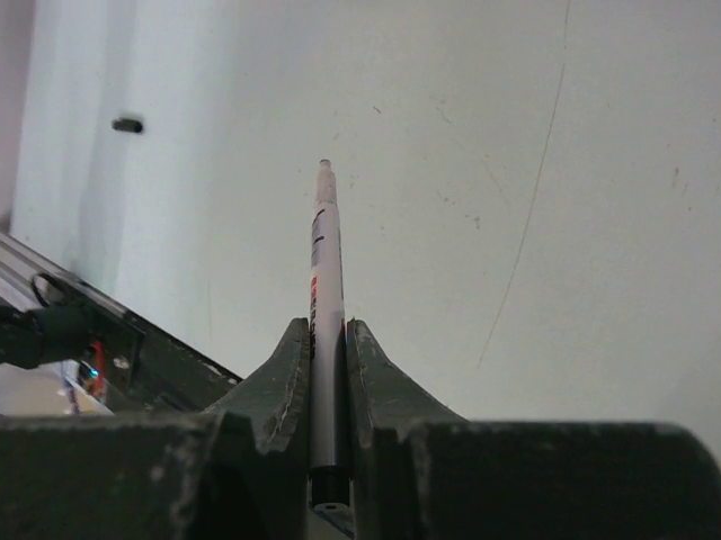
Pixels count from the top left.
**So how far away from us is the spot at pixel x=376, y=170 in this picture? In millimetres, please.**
348 millimetres

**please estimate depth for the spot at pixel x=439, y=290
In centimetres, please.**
32.6 centimetres

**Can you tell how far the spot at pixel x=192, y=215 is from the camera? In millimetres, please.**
454 millimetres

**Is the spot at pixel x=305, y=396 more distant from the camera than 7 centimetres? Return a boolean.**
true

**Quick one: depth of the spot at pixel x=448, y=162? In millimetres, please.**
319 millimetres

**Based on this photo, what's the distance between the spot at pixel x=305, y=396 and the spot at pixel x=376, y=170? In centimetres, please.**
27.2 centimetres

